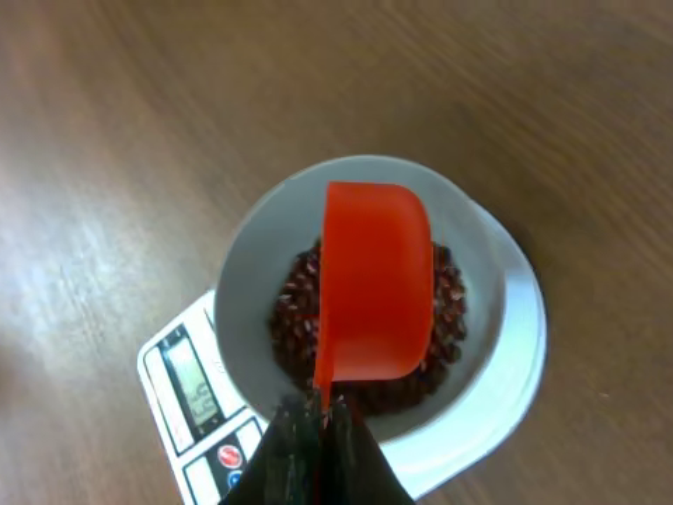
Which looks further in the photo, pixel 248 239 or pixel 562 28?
pixel 562 28

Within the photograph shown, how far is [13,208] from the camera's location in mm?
395

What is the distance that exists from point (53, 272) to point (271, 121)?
21.0 centimetres

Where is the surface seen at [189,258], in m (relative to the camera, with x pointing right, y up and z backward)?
(-0.103, -0.004, -0.318)

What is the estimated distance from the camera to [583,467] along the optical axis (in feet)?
0.693

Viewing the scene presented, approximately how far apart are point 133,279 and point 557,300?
27.6cm

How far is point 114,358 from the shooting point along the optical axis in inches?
12.18

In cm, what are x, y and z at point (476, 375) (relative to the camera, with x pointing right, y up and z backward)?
(4.9, -4.3, -16.0)

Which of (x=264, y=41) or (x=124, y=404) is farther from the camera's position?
(x=264, y=41)

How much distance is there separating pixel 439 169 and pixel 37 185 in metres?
0.348

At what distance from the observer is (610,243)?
0.240 m

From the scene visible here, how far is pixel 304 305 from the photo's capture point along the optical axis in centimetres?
21.8

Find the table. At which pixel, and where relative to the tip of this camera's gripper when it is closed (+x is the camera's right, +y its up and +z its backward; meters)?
[49, 126], offset (-0.267, 0.153, -0.323)

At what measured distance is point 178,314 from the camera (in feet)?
1.001

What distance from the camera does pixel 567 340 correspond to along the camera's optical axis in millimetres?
231

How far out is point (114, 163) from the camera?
1.228ft

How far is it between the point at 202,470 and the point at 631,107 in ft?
1.035

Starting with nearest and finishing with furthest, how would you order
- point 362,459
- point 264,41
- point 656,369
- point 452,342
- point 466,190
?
point 362,459 → point 452,342 → point 656,369 → point 466,190 → point 264,41
